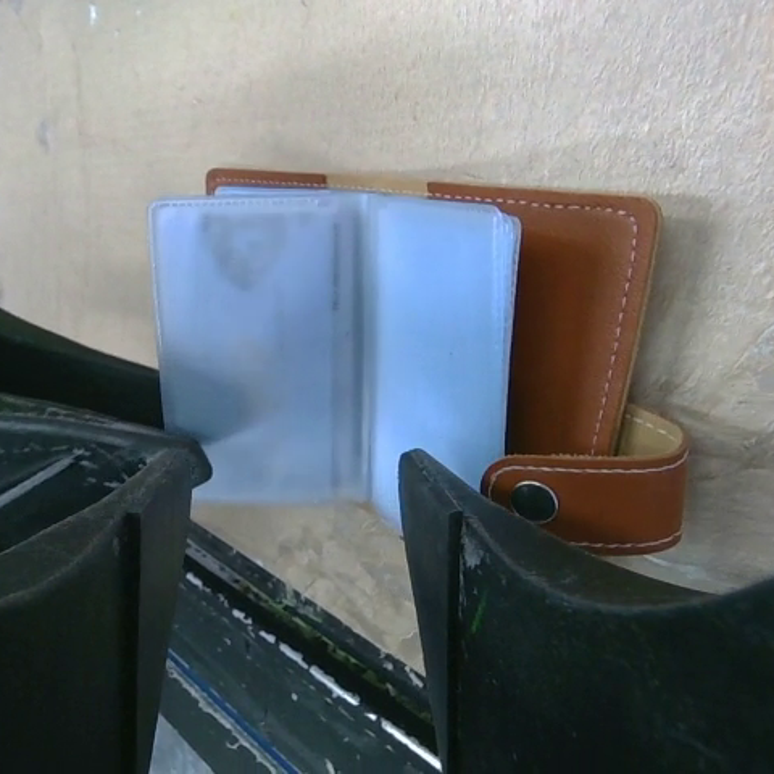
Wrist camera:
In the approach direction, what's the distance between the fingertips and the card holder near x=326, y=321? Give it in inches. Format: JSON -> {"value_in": 1.8}
